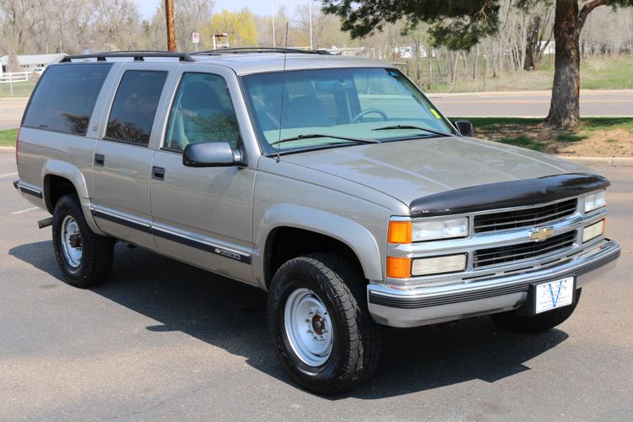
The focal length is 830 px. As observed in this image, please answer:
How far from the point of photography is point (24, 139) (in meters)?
7.58

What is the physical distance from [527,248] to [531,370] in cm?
89

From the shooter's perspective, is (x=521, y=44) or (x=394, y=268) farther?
(x=521, y=44)

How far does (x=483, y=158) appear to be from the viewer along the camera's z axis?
5074 mm

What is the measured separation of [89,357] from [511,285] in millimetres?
2764

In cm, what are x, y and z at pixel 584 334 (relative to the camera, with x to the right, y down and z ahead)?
(181, 83, 562)

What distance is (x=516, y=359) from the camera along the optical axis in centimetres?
523

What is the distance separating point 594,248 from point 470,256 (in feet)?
3.70

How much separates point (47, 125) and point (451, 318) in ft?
14.7

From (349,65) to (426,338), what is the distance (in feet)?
6.59

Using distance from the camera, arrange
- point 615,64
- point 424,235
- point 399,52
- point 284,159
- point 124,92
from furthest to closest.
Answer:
point 615,64 > point 399,52 > point 124,92 > point 284,159 > point 424,235

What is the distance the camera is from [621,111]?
23.7 m

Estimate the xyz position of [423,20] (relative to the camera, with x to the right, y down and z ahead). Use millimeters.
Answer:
(2166, -3862, 16922)

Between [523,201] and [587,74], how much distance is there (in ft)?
141

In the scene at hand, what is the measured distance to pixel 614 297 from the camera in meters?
6.39

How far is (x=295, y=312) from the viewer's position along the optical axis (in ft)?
16.0

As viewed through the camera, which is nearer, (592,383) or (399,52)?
(592,383)

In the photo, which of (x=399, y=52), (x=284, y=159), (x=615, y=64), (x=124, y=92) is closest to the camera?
(x=284, y=159)

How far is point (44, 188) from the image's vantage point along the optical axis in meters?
7.34

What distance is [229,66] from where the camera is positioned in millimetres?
5512

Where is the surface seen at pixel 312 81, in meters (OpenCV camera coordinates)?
(-0.03, -0.88, 5.65)

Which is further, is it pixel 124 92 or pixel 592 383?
pixel 124 92

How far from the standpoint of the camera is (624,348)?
5336 mm
